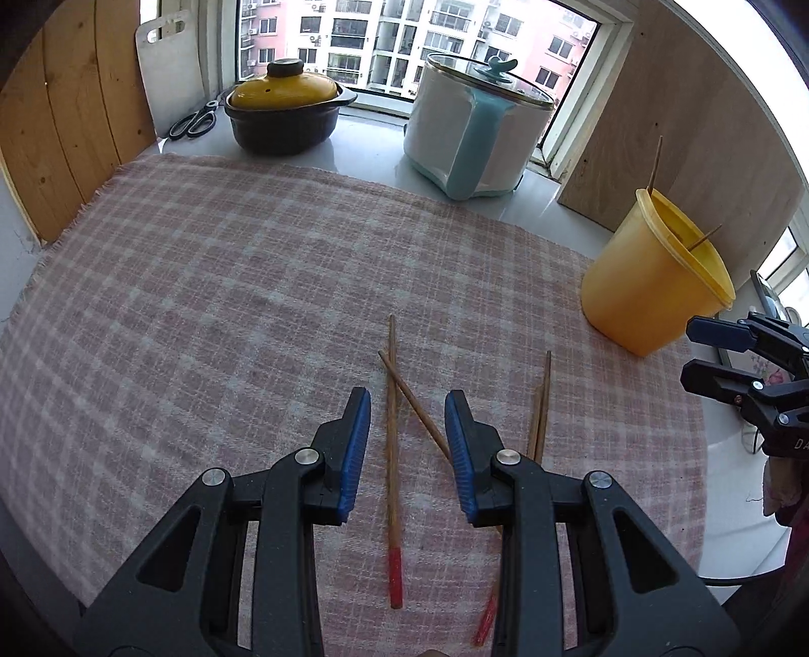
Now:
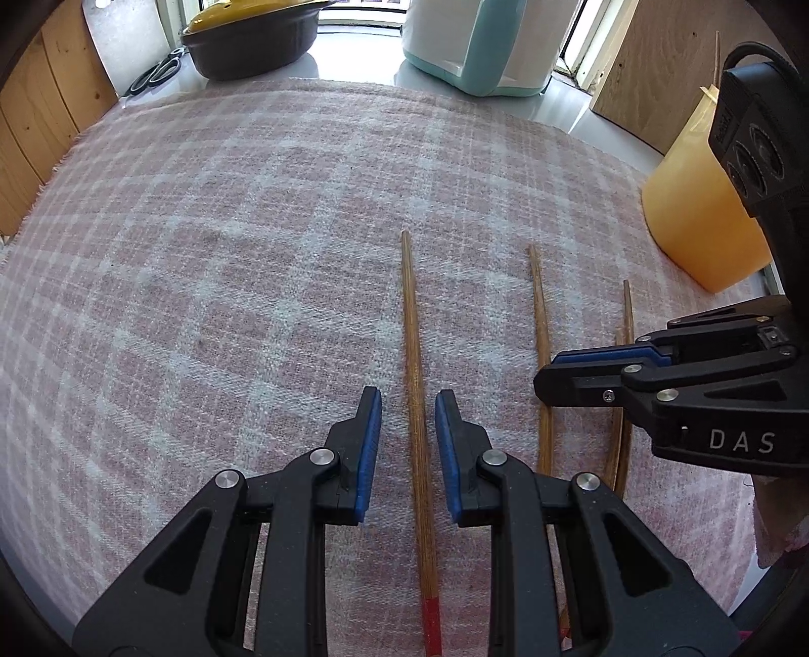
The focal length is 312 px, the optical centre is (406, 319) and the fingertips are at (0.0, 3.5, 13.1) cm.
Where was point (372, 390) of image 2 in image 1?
[360, 393]
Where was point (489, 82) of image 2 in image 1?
[467, 189]
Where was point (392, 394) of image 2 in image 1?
[376, 414]
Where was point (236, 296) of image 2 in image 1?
[280, 345]
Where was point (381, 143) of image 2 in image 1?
[381, 243]
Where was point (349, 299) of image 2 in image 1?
[354, 356]
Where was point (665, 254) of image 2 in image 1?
[594, 328]
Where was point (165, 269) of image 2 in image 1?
[224, 317]
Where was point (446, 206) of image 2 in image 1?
[421, 297]
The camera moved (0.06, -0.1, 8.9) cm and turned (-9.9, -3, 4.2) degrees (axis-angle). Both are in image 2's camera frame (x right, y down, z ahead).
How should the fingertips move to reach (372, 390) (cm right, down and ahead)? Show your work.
Match in image 1: (360, 393)
Lens distortion: too large to triangulate
Estimated depth ≈ 11.6 cm
Right of the camera = (x - centre x) × depth / focal length = (372 - 406) × 11.6 / 312 = -1.3 cm
Down from the camera = (y - centre y) × depth / focal length = (390 - 319) × 11.6 / 312 = 2.6 cm
Offset = (right, down, depth) - fingertips = (-1.3, 2.6, 11.6) - (0.0, 3.5, 13.1) = (-1.3, -0.9, -1.5) cm
Between the fingers? maybe
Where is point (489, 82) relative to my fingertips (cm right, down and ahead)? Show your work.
Match in image 1: (467, 189)
Lens distortion: too large to triangulate
Estimated depth ≈ 19.2 cm
Right of the camera ≈ 6.7 cm
Down from the camera ≈ -19.2 cm
Offset = (right, down, depth) - fingertips = (6.7, -19.2, 19.2) - (0.0, 3.5, 13.1) = (6.7, -22.7, 6.1) cm
Between the fingers? no
